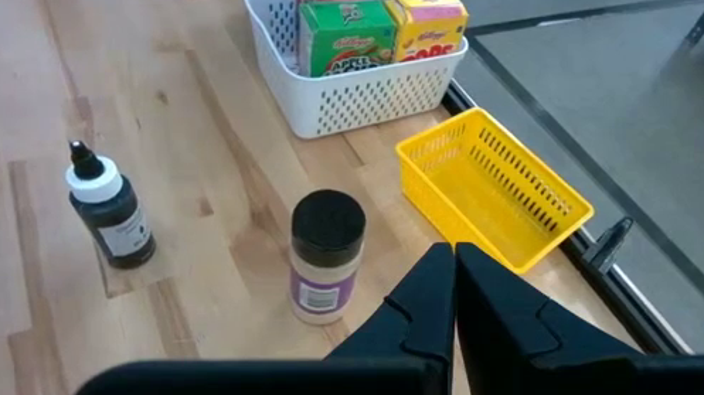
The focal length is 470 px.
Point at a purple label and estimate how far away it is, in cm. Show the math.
Position in the image: (319, 298)
Opposite edges: (291, 291), (350, 293)
Size in the image = sqrt((350 - 291)^2 + (293 - 291)^2) = 59 px
Actual size ≈ 4.1 cm
Depth = focal length * actual size / size in the image = 470 * 4.1 / 59 = 32.7 cm
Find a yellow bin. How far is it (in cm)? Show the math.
Position in the image: (499, 204)
Opposite edges: (419, 133), (550, 249)
Size in the image = sqrt((550 - 419)^2 + (249 - 133)^2) = 175 px
Actual size ≈ 16.1 cm
Depth = focal length * actual size / size in the image = 470 * 16.1 / 175 = 43.2 cm
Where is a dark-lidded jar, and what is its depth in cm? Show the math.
Position in the image: (329, 217)
Opposite edges: (291, 255), (361, 259)
Size in the image = sqrt((361 - 291)^2 + (259 - 255)^2) = 70 px
Actual size ≈ 4.3 cm
Depth = focal length * actual size / size in the image = 470 * 4.3 / 70 = 28.9 cm
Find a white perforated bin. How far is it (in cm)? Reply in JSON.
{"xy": [335, 104], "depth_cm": 42.3}
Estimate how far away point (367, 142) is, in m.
0.475
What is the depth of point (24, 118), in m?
0.405
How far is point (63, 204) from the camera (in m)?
0.364
